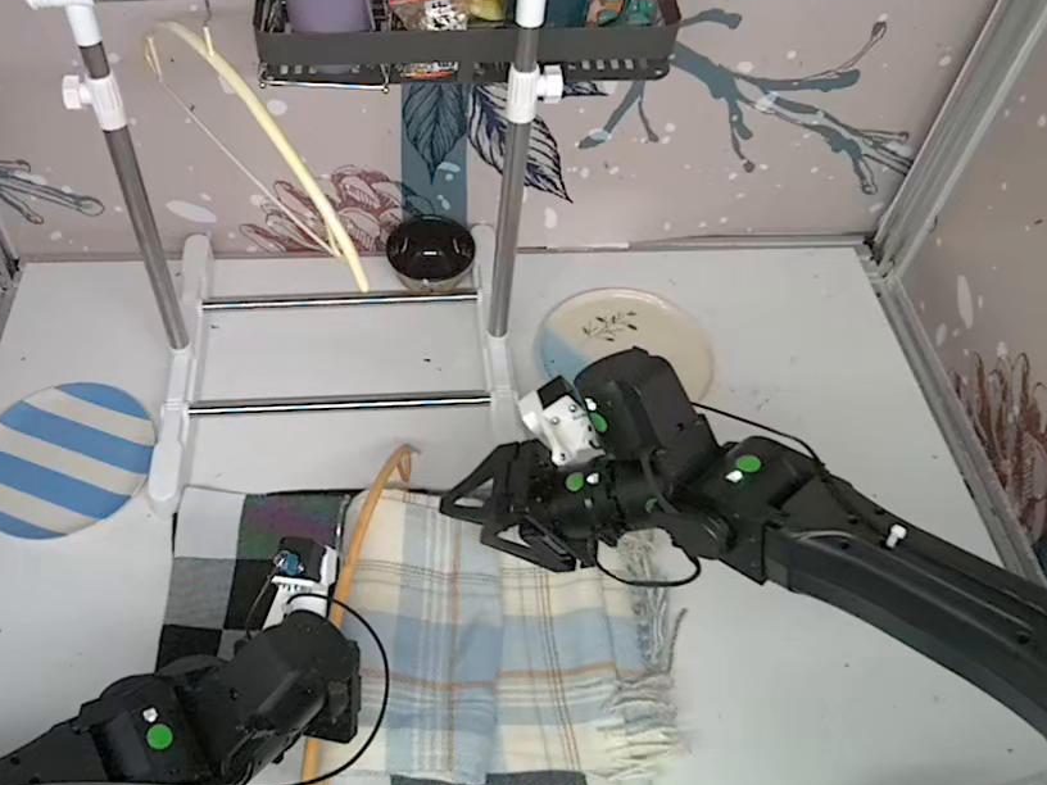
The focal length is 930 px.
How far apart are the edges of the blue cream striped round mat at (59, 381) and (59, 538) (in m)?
0.193
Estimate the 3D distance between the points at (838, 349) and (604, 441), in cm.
62.7
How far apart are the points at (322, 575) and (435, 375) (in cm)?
41.2
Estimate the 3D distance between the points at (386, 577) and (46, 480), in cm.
40.7
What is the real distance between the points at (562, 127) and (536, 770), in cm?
74.5
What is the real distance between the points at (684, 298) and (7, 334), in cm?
85.4
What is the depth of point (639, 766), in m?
0.789
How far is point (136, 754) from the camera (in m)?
0.554
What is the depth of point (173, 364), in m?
1.077
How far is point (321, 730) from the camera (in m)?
0.703
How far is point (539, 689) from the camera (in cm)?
84.0
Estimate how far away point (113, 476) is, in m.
1.024
